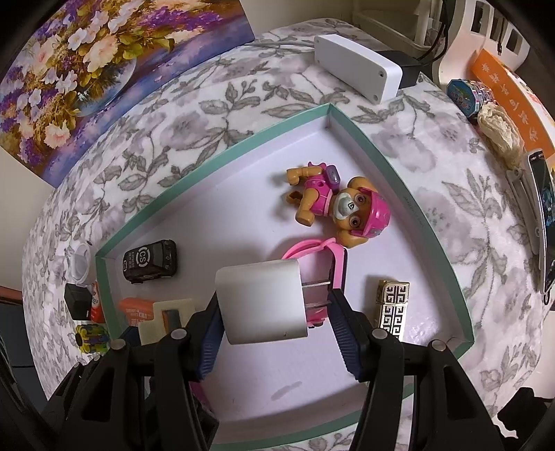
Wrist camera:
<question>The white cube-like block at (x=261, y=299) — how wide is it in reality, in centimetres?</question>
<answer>4.0 cm or so.</answer>
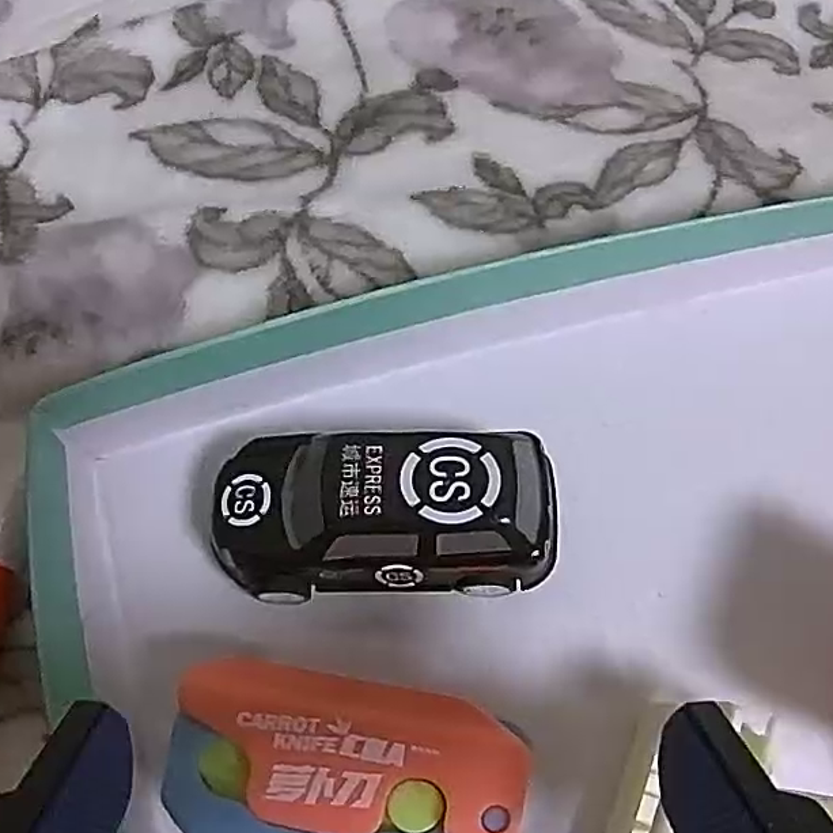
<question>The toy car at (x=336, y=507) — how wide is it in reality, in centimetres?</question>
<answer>3.2 cm or so.</answer>
